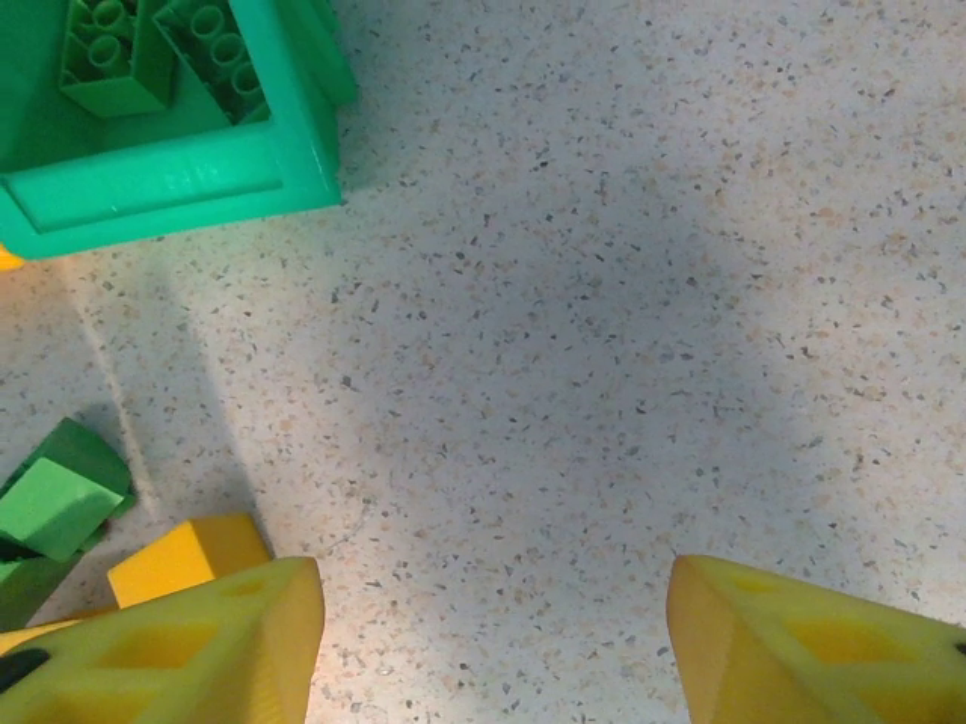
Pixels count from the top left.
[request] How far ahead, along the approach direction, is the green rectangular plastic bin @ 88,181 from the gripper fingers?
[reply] ~0.127 metres
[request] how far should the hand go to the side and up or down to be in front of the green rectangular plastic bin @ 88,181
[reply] 0.130 metres left and 0.043 metres up
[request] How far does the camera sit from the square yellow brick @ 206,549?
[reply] ~0.174 metres
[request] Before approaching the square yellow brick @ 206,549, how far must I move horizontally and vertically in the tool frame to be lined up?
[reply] 0.085 metres left and 0.053 metres down
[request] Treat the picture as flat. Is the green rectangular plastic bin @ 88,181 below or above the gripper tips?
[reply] above
